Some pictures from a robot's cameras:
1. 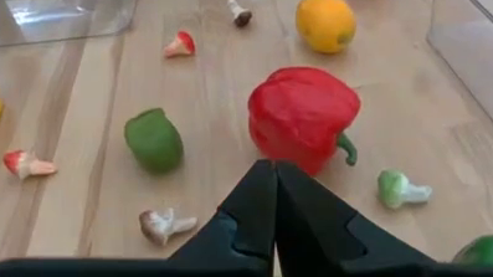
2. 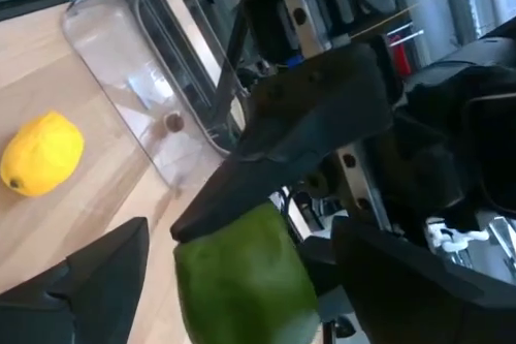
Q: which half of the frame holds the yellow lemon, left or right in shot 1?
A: right
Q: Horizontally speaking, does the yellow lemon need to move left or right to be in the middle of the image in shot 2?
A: right
